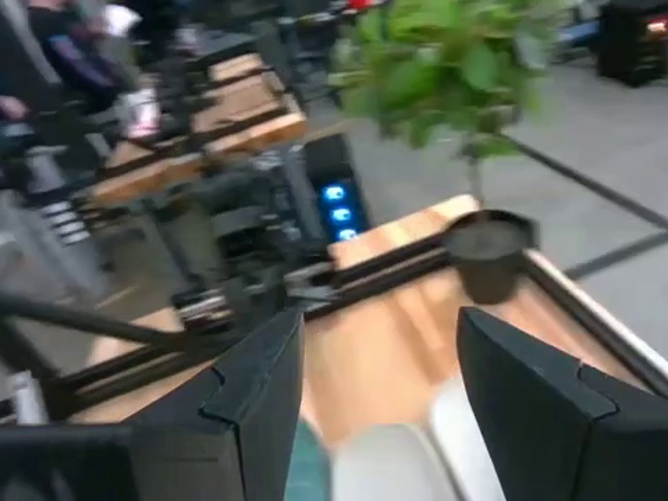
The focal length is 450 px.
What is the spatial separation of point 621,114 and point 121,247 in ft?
11.137

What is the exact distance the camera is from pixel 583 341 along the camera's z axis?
1.805 feet

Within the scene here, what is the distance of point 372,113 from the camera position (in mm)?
456

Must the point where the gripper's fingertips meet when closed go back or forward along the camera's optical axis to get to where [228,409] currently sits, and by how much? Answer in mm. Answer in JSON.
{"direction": "back", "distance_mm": 49}

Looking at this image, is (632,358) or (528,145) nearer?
(632,358)

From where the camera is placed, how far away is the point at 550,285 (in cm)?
62.6

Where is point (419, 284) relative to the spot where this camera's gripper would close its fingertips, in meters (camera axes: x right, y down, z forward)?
(0.124, 0.037, 0.616)

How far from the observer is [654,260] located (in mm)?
1759

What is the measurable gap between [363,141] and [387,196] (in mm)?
1034

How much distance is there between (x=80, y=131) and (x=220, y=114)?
697 mm

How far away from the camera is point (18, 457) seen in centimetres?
3.5

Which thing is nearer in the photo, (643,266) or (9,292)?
(9,292)

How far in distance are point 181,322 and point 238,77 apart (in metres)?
2.008

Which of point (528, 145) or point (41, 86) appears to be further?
point (528, 145)

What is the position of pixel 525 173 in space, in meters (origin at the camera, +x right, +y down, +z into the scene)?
(1.109, -0.448, 2.579)

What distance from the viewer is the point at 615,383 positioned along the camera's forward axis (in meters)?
0.070

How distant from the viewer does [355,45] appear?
1.523 ft

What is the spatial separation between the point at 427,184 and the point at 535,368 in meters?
2.796

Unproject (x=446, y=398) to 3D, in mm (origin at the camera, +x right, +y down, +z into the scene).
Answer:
(92, 122, 368)

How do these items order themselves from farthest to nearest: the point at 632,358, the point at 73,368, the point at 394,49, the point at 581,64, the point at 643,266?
the point at 581,64 → the point at 643,266 → the point at 73,368 → the point at 632,358 → the point at 394,49

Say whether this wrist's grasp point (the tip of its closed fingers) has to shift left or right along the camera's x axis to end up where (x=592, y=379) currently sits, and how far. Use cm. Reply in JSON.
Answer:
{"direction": "right", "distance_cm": 2.7}

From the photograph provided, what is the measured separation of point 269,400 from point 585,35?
4396mm

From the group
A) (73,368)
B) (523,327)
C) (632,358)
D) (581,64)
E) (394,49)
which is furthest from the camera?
(581,64)

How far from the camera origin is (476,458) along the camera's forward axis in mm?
325

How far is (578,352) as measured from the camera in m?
0.540

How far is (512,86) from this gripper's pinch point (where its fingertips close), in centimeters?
38.0

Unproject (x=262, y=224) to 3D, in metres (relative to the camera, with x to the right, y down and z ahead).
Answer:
(-0.077, -0.028, 0.495)
